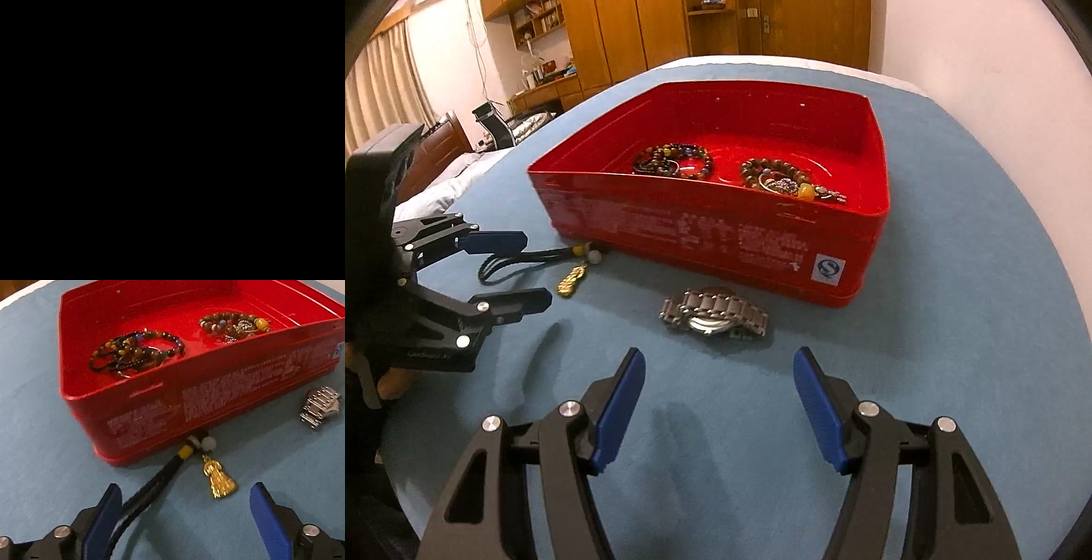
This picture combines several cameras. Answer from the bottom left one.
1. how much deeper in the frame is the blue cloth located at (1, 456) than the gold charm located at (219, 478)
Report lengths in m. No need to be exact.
0.03 m
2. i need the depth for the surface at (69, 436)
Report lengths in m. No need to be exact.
0.17 m
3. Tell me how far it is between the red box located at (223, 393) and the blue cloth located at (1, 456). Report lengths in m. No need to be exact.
0.20 m
